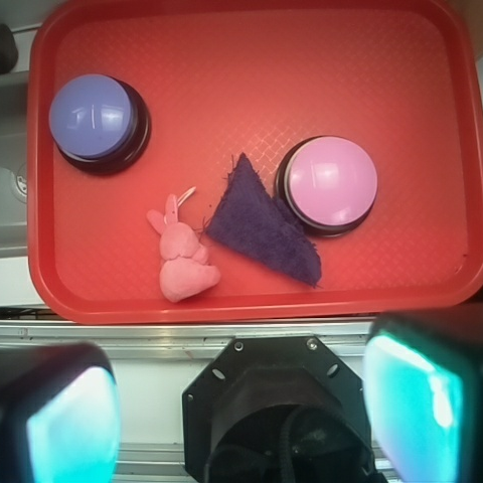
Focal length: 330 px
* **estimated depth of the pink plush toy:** 10.7 inches
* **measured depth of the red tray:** 12.2 inches
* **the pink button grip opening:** 3.1 inches
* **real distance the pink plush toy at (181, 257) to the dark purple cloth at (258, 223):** 2.7 inches
